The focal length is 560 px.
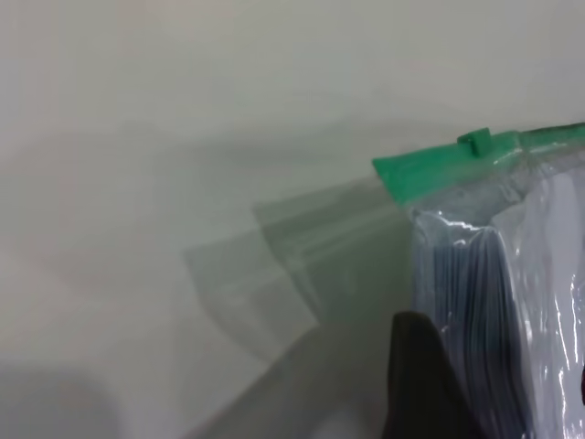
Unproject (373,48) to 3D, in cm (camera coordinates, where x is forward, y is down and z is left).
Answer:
(22.8, -7.2, -3.0)

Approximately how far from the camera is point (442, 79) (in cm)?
25.6

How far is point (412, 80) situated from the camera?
0.239 m

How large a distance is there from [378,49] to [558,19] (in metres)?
0.218

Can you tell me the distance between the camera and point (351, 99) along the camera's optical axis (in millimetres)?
207

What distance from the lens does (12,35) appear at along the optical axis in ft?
0.425

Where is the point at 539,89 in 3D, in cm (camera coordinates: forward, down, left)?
(32.4, -7.9, -13.8)

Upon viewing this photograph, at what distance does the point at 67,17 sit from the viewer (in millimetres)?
141

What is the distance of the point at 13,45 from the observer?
0.424 ft

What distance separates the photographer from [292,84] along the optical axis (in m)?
0.189

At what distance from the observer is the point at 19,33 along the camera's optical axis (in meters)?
0.131

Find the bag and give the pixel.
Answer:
[430, 182]
